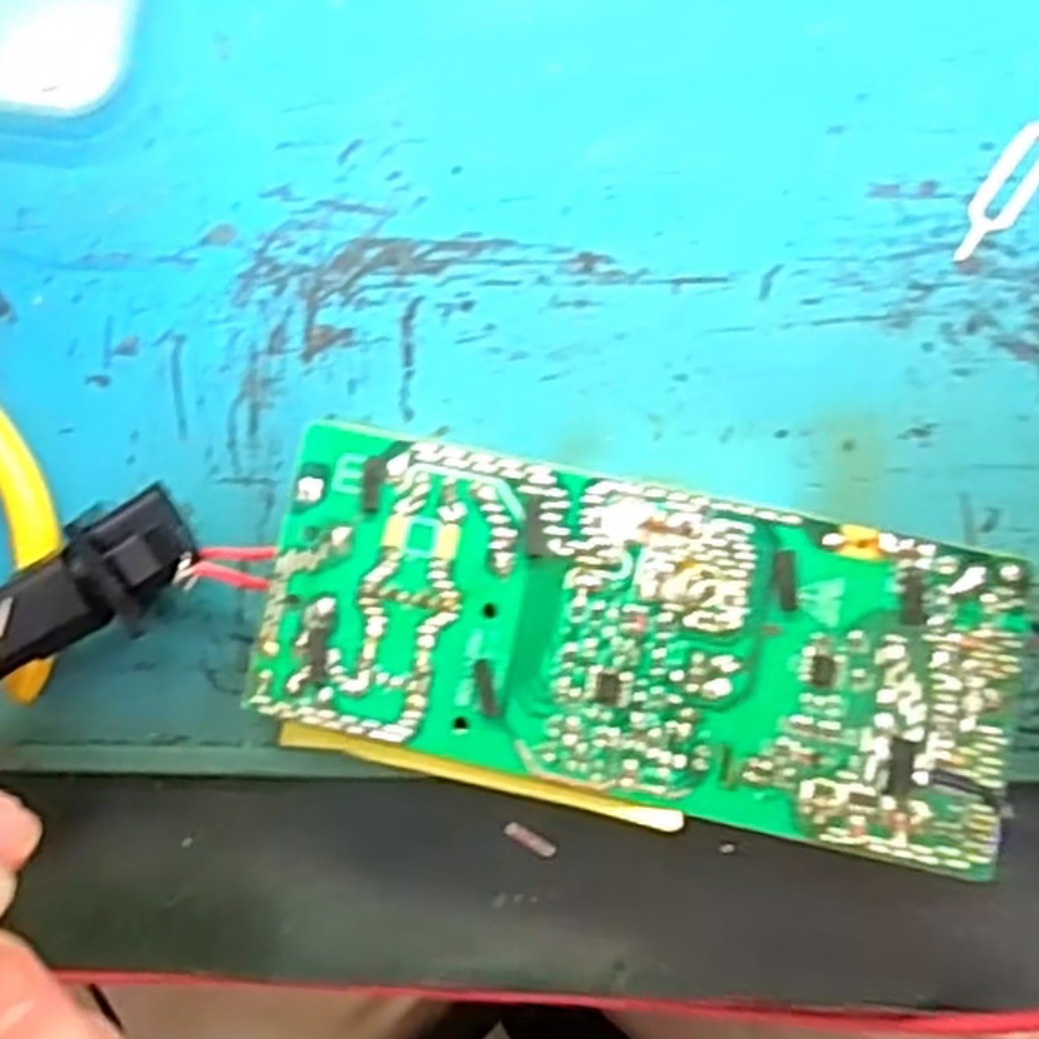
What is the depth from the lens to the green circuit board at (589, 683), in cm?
20.9
